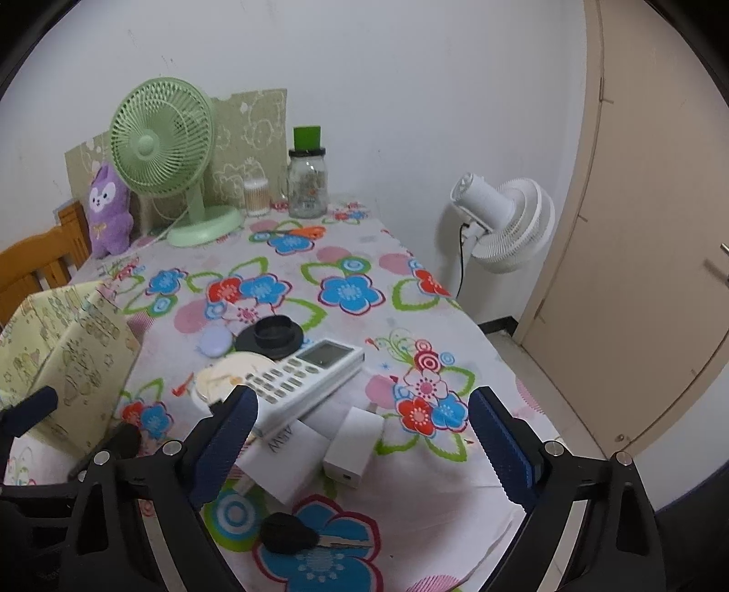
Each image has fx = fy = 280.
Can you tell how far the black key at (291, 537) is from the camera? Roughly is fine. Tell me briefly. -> It's roughly 13 cm from the lens.
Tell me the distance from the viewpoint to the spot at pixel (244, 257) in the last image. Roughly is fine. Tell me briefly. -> It's 41 cm away.
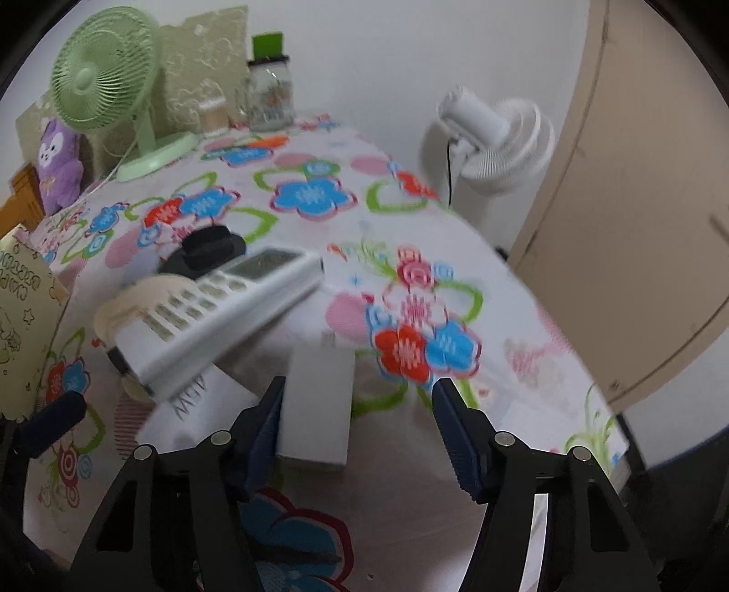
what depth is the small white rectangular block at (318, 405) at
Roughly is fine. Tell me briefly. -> About 9 cm from the camera.
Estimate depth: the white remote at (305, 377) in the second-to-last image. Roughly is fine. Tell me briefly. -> The camera is 20 cm from the white remote at (305, 377) in the second-to-last image.
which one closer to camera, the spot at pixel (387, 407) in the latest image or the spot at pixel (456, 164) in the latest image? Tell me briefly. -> The spot at pixel (387, 407) in the latest image is closest.
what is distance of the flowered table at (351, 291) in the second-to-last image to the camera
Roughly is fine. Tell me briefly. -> Around 35 cm.
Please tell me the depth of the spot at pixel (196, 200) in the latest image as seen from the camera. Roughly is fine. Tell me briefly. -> 25 cm.
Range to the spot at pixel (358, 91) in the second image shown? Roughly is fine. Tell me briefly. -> The camera is 49 cm from the spot at pixel (358, 91) in the second image shown.
